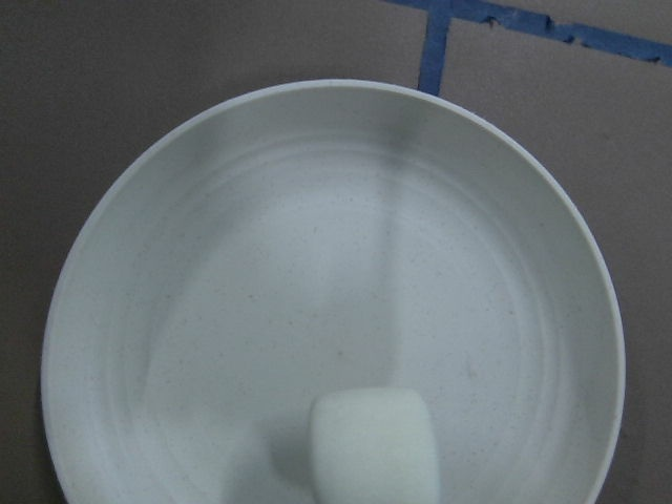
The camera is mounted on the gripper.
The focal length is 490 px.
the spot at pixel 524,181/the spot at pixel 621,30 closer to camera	the spot at pixel 524,181
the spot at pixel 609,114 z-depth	21 cm
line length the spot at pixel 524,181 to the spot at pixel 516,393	8 cm
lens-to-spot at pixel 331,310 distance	20 cm
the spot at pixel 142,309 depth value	19 cm
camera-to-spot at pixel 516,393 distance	20 cm
